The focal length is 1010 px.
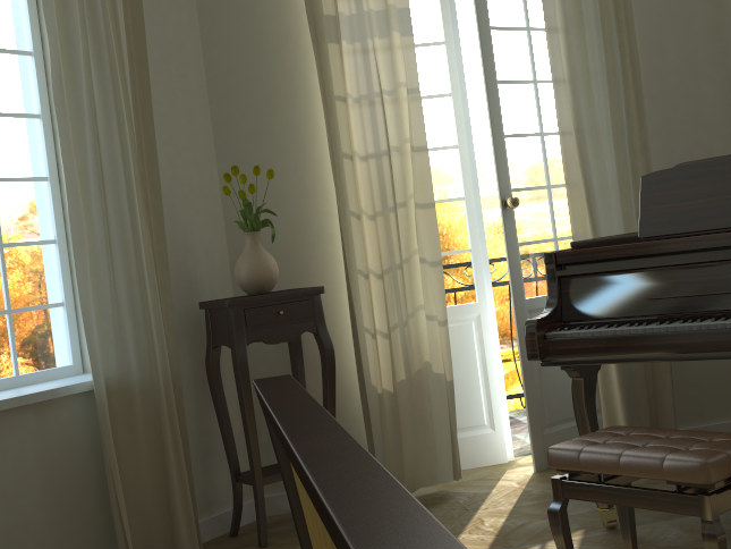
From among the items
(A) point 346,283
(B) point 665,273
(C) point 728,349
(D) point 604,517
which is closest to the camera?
(C) point 728,349

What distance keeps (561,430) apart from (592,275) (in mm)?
1674

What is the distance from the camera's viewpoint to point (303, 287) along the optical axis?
5115 mm

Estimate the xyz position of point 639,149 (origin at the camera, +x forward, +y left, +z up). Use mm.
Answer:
(5187, -1410, 645)

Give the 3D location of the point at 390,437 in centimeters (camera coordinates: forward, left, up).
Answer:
(498, -12, -80)

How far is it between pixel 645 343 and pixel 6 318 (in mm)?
2664

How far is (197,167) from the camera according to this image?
4.93 m

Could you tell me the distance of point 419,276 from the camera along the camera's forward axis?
514 centimetres

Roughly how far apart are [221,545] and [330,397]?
836 mm

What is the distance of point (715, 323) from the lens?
3526 millimetres

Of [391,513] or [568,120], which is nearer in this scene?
[391,513]

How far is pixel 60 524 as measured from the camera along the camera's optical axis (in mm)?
4105

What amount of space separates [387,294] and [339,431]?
4.12 meters

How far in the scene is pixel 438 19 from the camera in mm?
5559

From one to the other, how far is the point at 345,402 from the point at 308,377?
227 mm

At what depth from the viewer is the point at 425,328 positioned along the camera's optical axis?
16.9 ft

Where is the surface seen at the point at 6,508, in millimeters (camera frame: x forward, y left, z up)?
(3912, 1401, -912)

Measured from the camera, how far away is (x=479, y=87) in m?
12.7

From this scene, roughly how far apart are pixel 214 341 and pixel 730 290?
2.28m

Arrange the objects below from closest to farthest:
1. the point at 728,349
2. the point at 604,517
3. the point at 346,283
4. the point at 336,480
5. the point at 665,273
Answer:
the point at 336,480
the point at 728,349
the point at 665,273
the point at 604,517
the point at 346,283

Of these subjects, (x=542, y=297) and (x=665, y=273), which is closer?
(x=665, y=273)

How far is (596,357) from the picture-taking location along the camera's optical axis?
3775 mm

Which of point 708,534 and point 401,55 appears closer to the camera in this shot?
point 708,534
